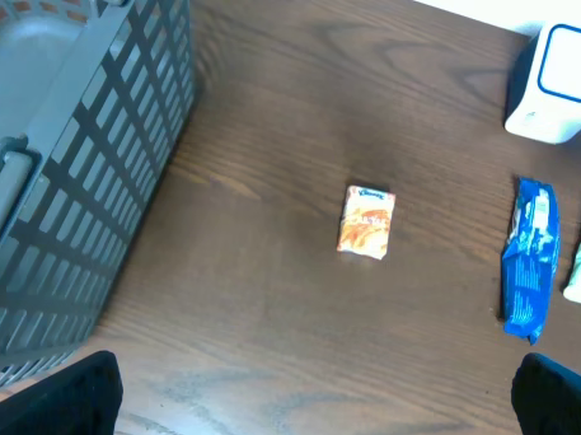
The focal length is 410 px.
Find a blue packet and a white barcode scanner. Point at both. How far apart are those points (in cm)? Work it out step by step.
Blue packet: pixel (533, 243), depth ≈ 47.5 cm
White barcode scanner: pixel (556, 78), depth ≈ 48.7 cm
Gap across the image ≈ 19.9 cm
Depth gap = 48.7 - 47.5 = 1.2 cm
Straight-line distance = sqrt(gap across the image^2 + depth gap^2) = sqrt(19.9^2 + 1.2^2) = 19.9 cm
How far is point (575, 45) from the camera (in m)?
0.486
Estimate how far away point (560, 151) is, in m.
0.544
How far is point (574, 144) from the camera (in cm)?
55.0
